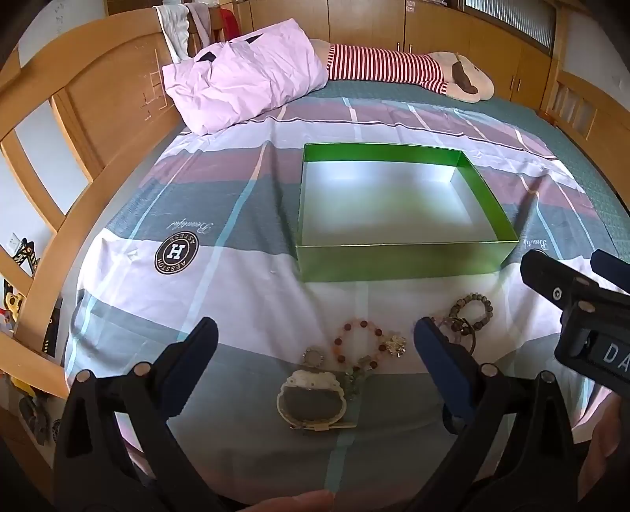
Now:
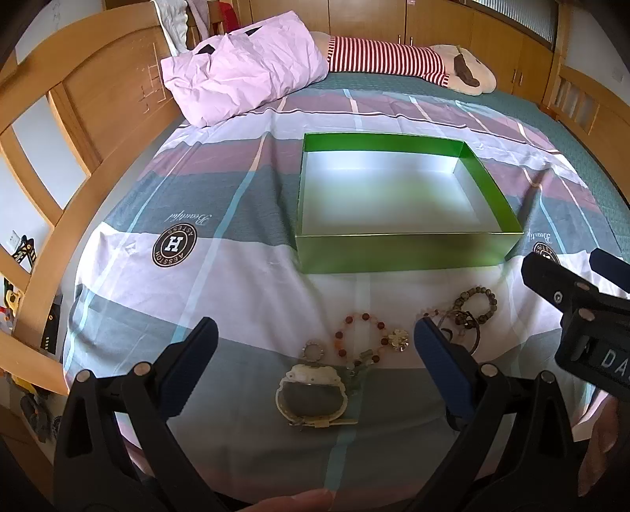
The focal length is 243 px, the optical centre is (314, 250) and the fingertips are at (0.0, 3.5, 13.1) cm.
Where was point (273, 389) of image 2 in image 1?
[275, 394]
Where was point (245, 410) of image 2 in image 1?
[248, 414]
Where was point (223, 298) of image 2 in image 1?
[225, 306]
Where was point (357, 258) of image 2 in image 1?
[356, 267]
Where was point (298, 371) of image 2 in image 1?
[299, 376]
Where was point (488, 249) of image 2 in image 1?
[484, 257]
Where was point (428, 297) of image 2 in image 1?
[425, 304]
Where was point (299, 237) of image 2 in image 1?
[300, 247]
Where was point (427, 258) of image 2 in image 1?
[424, 267]
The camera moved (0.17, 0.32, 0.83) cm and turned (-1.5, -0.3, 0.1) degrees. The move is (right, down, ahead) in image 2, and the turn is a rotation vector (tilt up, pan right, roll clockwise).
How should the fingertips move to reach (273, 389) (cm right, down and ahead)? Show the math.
Match in image 1: (275, 394)
Lens distortion: too large to triangulate
Estimated depth ≈ 20.8 cm
Right of the camera ≈ -4.0 cm
Down from the camera ≈ 13.8 cm
From the fingertips = (right, down, depth) - fingertips = (-4.0, 13.8, 20.8) - (0.0, 3.5, 13.1) = (-4.0, 10.3, 7.7) cm
Would the fingertips close on that exact spot? no
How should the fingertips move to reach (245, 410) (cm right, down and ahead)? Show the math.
Match in image 1: (248, 414)
Lens distortion: too large to triangulate
Estimated depth ≈ 19.4 cm
Right of the camera ≈ -6.8 cm
Down from the camera ≈ 15.8 cm
From the fingertips = (right, down, depth) - fingertips = (-6.8, 15.8, 19.4) - (0.0, 3.5, 13.1) = (-6.8, 12.3, 6.3) cm
Would the fingertips close on that exact spot? no
